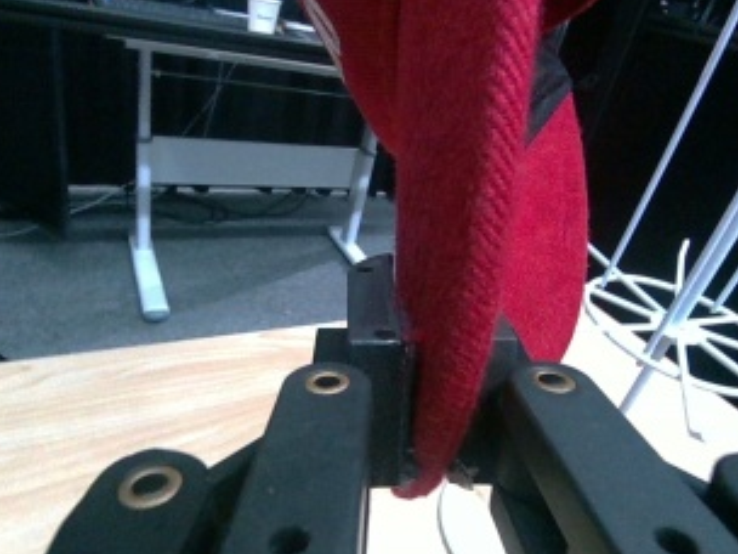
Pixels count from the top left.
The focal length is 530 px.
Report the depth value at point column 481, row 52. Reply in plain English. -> Looks like 6.5 cm.
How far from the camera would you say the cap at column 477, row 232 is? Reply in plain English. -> Roughly 7.1 cm.
